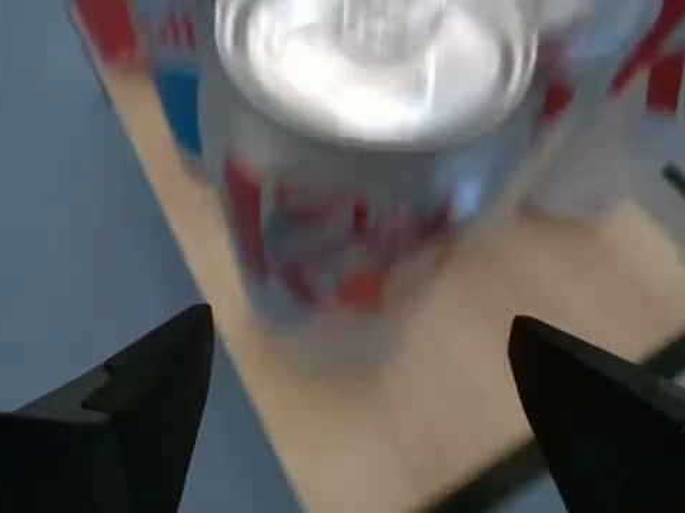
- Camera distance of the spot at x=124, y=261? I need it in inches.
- Maybe 13.4 inches.
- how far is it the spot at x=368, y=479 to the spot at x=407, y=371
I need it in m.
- About 0.038 meters, straight-line.
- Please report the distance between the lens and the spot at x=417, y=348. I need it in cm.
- Around 16.8 centimeters.
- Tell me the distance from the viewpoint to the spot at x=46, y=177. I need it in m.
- It's roughly 0.371 meters from the lens.
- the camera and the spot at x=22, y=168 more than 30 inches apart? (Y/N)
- N
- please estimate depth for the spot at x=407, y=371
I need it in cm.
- Estimated at 16.4 centimeters.
